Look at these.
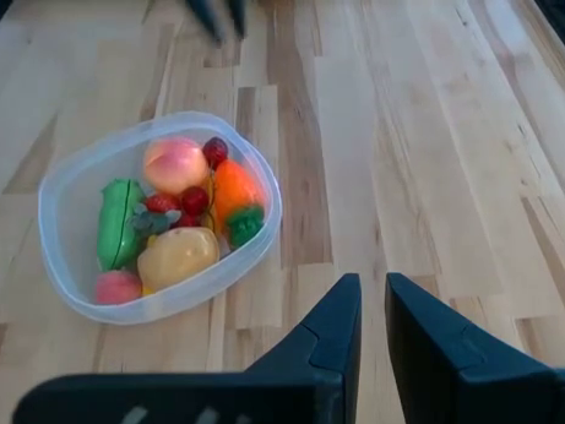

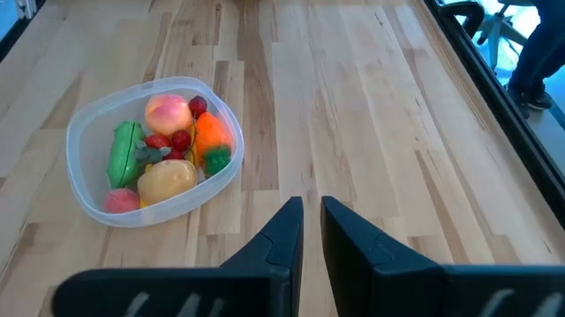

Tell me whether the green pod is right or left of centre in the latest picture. Left.
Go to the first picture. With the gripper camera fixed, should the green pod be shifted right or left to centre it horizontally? Right.
